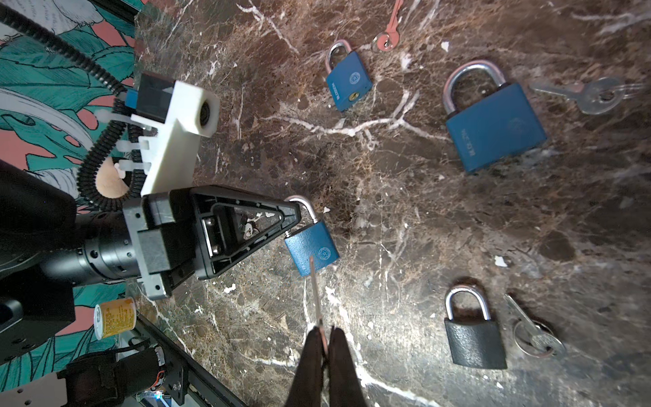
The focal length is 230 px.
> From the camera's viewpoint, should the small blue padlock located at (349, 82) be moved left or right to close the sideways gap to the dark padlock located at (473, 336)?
right
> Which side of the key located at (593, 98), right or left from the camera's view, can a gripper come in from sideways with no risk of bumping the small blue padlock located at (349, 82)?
right
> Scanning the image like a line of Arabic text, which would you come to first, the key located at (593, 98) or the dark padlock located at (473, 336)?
the key
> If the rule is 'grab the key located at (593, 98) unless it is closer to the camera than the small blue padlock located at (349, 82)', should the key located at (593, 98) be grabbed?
no
